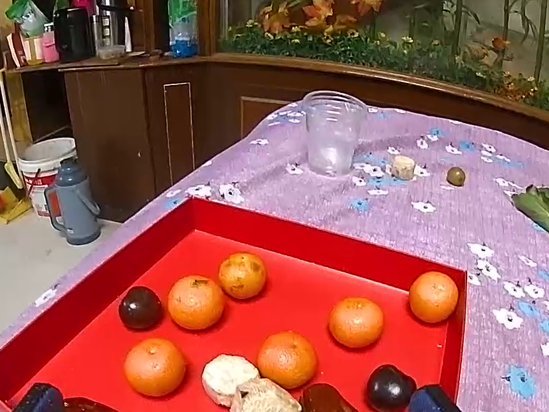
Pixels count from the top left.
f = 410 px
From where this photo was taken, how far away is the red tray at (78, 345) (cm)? 25.0 centimetres.
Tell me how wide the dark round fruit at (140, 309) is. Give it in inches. 1.1 inches.
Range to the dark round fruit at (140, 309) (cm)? 25.6 centimetres.
